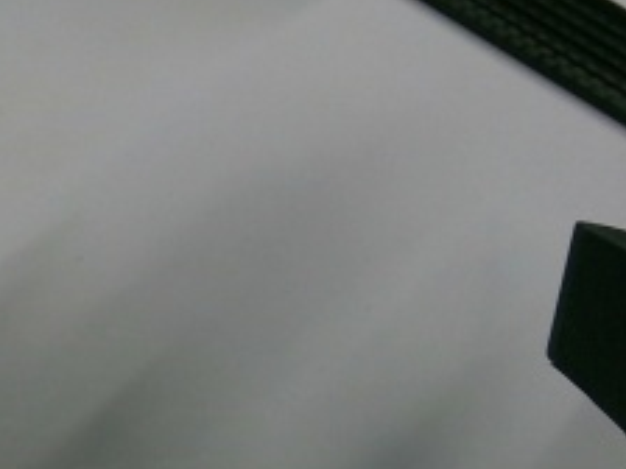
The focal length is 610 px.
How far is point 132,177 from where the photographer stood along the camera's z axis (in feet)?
0.459

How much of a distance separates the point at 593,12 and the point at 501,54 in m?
0.031

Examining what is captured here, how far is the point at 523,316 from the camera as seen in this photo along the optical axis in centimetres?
14.1

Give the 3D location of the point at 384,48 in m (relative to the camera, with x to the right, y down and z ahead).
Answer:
(0.019, -0.051, 0.170)

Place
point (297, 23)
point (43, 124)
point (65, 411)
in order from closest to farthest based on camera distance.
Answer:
point (65, 411) → point (43, 124) → point (297, 23)

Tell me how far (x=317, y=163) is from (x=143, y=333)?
0.058m

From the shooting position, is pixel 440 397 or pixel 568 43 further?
pixel 568 43

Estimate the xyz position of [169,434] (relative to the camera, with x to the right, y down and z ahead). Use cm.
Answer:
(-2.8, 3.9, 11.7)

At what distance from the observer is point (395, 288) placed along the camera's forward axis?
0.139m

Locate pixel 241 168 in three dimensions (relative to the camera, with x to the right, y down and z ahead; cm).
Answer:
(-1.7, -1.6, 14.6)

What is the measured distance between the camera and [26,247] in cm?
12.8

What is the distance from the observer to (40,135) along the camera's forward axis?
14.1 centimetres

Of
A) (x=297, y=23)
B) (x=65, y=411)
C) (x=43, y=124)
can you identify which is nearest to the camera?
(x=65, y=411)

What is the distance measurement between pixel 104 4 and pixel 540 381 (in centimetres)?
14.4

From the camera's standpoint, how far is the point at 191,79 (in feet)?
0.509

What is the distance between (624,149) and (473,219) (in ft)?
0.154

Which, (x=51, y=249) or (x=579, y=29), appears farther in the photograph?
(x=579, y=29)

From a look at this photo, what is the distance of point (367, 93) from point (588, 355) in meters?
0.092

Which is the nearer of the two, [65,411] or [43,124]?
[65,411]

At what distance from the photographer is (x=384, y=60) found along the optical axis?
0.168 meters

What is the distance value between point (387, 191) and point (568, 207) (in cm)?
4.3

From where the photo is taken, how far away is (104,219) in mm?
134

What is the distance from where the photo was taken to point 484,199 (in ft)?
0.500
